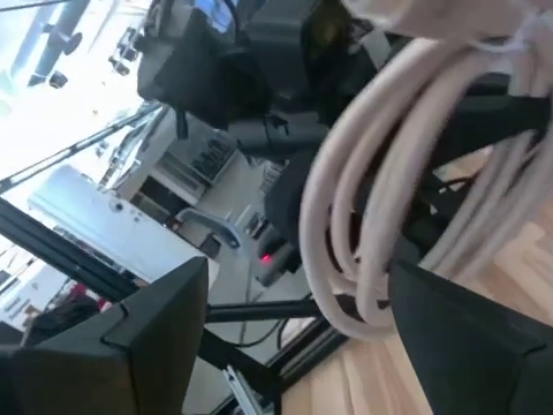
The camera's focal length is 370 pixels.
(1) In this picture, how far from the camera is the surface at column 303, row 327, in centimeters? Leave out the unit.
Solution: 65.0
(2) Can you tell me which is farther away, the surface at column 270, row 213 or the surface at column 427, row 315?
Solution: surface at column 270, row 213
(3) Which one is deeper in the image, the surface at column 57, row 159 or the surface at column 288, row 38?
Solution: surface at column 57, row 159
